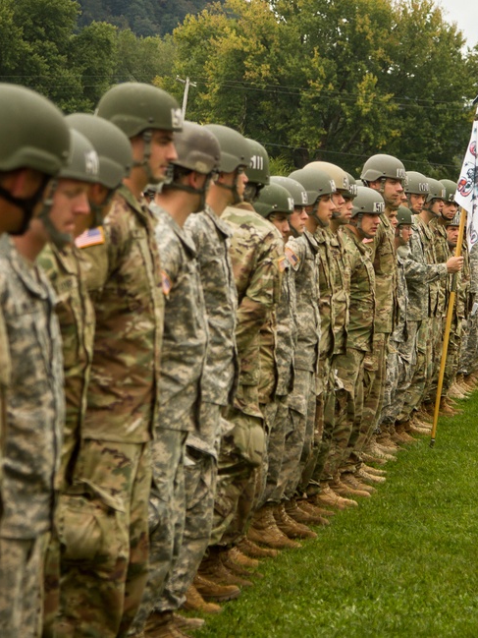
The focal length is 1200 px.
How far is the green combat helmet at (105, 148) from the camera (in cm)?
525.0
